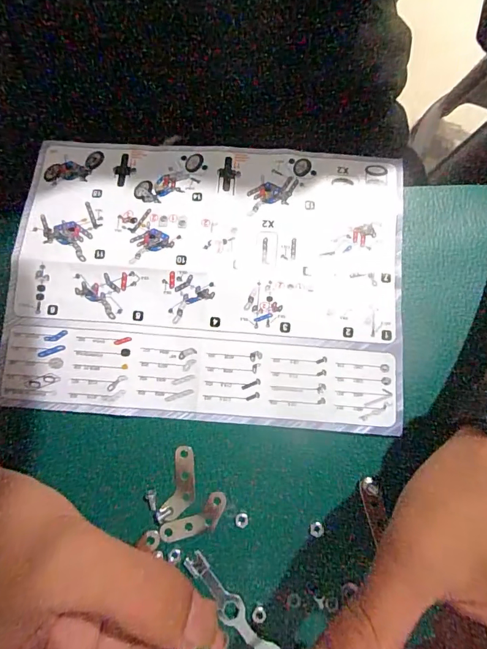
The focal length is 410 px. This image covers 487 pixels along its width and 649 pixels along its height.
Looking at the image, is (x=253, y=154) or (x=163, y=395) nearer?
(x=163, y=395)

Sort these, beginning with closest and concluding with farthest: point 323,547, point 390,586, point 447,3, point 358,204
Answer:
point 390,586 < point 323,547 < point 358,204 < point 447,3

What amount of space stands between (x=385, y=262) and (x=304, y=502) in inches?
5.68

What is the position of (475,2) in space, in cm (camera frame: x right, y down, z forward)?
(43.7, -60.6, 76.5)

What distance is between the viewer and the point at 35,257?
23.5 centimetres

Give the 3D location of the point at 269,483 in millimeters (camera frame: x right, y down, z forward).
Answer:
(14, 88, 228)

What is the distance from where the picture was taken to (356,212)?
9.70 inches

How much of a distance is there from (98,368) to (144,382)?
0.03m

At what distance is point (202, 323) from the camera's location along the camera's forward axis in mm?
234

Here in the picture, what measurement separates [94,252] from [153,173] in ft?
0.20

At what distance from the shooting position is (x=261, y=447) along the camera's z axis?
0.760ft

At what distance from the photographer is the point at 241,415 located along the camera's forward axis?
0.23 m

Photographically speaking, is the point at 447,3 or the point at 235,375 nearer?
the point at 235,375

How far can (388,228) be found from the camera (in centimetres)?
24.6

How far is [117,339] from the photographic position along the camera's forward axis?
22.9cm

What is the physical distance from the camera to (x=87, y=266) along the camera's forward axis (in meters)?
0.23

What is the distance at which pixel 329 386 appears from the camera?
23.2cm

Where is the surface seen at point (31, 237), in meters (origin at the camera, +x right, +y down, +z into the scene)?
(-0.124, -0.051, 0.237)

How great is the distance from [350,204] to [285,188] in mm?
40

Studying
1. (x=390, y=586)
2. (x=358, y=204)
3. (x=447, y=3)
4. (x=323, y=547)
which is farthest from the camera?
(x=447, y=3)

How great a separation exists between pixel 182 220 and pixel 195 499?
0.516 feet

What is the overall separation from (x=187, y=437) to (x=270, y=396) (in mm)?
51

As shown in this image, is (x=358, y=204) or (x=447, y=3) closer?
(x=358, y=204)
